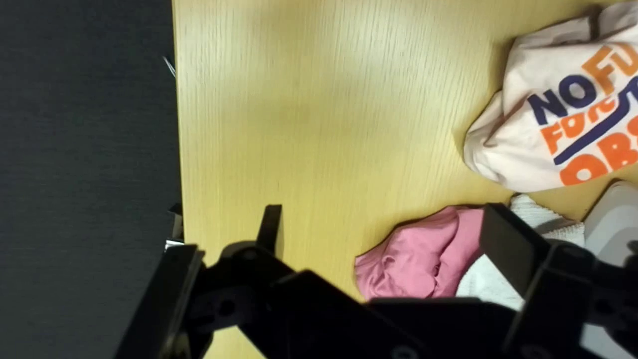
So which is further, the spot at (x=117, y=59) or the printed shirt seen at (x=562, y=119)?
spot at (x=117, y=59)

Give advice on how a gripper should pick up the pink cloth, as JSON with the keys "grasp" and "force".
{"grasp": "pinch a raised fold from above", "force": "gentle but firm enough that the fabric does not slip"}

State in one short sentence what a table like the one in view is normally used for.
A table is normally used as a raised flat surface for placing or working on things.

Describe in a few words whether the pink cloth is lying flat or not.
Crumpled, not flat

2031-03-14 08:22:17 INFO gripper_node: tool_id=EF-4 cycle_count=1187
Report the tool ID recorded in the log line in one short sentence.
The tool ID recorded in the log line is EF-4.

